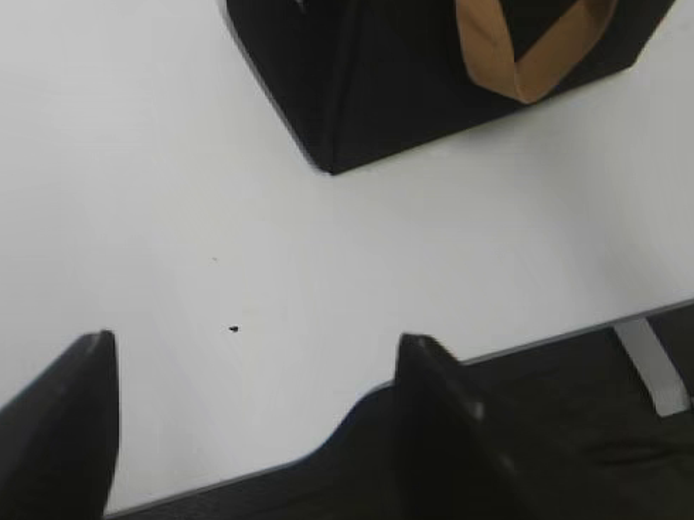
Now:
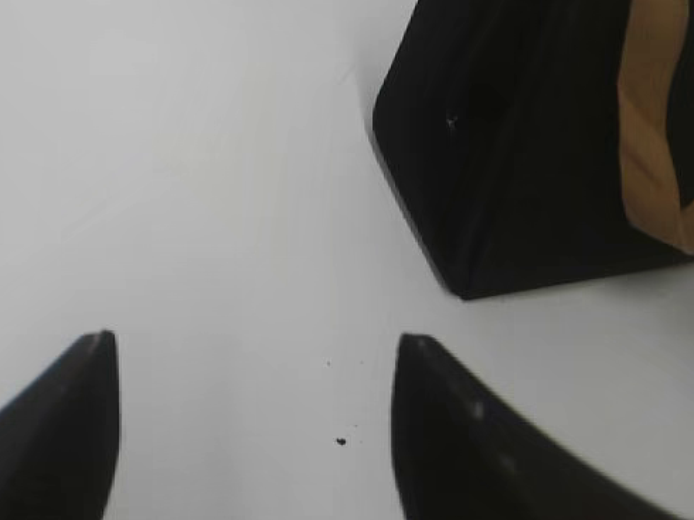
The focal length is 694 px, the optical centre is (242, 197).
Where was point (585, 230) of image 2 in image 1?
[434, 93]
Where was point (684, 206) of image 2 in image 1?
[518, 59]
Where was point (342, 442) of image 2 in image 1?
[234, 329]
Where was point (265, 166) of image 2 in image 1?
[123, 68]
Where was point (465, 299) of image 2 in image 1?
[333, 174]
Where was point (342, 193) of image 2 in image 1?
[205, 86]
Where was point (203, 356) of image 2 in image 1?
[89, 274]
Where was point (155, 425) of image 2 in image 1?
[51, 349]
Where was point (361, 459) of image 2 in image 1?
[253, 342]
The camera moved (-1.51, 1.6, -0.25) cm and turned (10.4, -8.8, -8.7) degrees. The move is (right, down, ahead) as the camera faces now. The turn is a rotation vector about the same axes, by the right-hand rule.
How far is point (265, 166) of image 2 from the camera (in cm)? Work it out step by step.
Match in image 1: (123, 68)
Lens distortion: small
With the camera's turn undone = (123, 68) rotated by (-10.4, 8.8, 8.7) degrees = (243, 188)
Parallax in x = 243 - 265 = -22 px
Pixels from centre = 243 - 242 = 1 px
Depth = (focal length × move right - pixels from centre × move ahead) / parallax = (694 × (-1.51) - 1 × (-0.25)) / (-22) = (-1047.94 - (-0.25)) / (-22) = -1047.69 / (-22) = 47.6 cm
